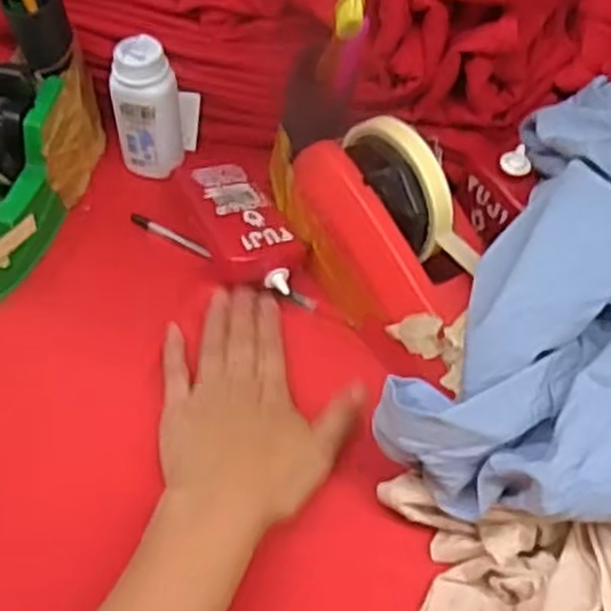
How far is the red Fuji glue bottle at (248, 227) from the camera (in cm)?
53.5
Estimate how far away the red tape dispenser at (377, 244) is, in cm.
48.6
